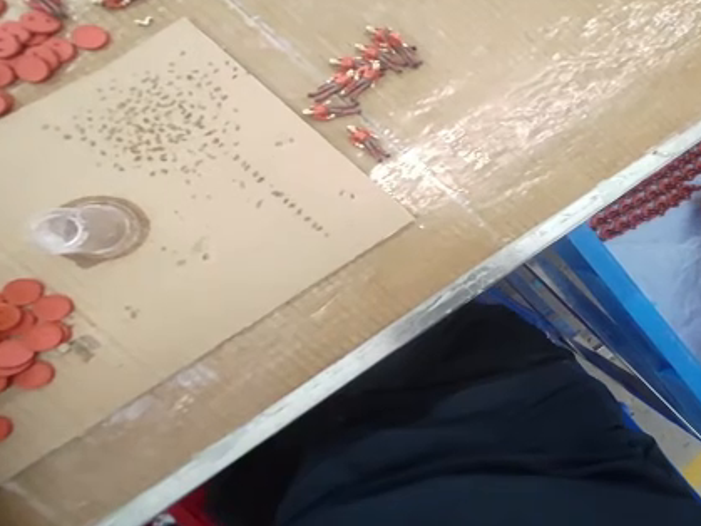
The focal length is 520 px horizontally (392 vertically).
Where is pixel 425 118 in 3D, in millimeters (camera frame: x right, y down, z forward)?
(43, -111, 291)

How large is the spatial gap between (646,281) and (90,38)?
52.8cm

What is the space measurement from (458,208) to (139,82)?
196mm

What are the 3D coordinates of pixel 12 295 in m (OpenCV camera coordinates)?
(-0.165, 0.018, 0.317)

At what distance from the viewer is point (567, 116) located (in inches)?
11.10

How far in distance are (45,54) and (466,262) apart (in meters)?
0.271

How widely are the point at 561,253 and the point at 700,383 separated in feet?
0.592

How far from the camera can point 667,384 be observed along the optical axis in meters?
0.420

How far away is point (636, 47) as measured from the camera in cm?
27.2

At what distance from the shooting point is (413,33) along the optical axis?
284mm

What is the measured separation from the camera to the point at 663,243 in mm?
496

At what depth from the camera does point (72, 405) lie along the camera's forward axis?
1.071 feet

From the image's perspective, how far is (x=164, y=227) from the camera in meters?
0.308

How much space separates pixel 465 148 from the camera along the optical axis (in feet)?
0.953

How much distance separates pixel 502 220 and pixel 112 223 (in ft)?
0.682

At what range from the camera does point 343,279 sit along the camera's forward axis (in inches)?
12.08

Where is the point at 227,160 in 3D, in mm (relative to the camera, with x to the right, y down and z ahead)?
(-65, -76, 300)
